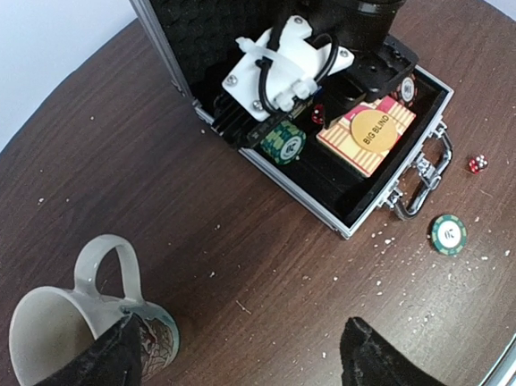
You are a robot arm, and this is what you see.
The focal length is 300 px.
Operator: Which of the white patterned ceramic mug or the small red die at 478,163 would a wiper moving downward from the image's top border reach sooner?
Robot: The small red die
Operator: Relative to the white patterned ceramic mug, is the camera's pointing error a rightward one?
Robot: Yes
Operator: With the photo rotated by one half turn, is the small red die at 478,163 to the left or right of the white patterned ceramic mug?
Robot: Left
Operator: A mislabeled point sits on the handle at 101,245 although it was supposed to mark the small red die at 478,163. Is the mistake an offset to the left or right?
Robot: Left
